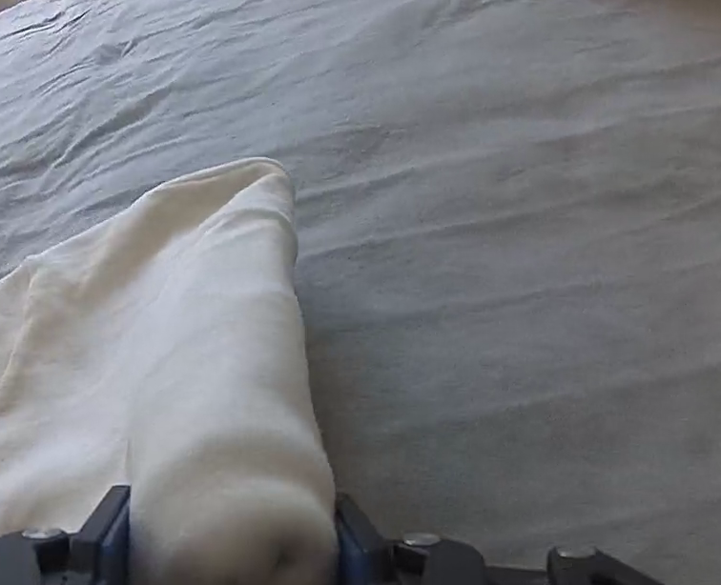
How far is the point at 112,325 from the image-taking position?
0.207m

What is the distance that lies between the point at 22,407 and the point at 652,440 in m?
0.200

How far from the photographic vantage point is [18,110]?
668 millimetres

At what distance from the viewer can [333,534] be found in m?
0.114

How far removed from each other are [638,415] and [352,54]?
1.354 ft

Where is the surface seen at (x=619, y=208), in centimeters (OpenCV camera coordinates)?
(12.8, -4.2, 33.1)

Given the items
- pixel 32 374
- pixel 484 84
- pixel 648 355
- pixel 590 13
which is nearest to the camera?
pixel 32 374

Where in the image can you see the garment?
(147,368)

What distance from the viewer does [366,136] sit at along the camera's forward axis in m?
0.432

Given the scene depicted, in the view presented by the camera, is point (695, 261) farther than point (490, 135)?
No

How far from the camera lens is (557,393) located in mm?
249

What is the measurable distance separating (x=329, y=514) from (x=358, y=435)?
133 millimetres

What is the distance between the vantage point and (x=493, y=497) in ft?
0.717

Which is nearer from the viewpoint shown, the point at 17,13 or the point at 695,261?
the point at 695,261

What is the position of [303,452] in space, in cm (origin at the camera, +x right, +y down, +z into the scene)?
(-1.0, 2.9, 12.5)

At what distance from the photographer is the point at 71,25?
95.0cm

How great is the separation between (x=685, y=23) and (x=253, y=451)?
1.722ft

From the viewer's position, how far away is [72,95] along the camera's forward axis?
2.125 feet
